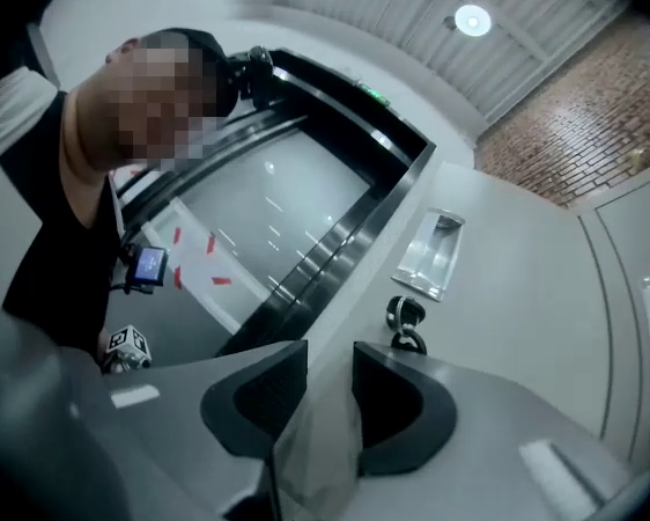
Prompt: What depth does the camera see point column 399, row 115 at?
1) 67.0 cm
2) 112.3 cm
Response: 2

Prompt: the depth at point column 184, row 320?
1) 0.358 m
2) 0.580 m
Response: 2

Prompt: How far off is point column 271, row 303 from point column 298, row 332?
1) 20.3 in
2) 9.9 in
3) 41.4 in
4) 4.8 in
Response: 2

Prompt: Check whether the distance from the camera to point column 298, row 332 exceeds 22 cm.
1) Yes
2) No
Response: 1

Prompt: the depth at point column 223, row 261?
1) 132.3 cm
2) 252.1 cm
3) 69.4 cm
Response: 3

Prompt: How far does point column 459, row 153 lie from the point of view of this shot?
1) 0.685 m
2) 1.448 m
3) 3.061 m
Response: 2

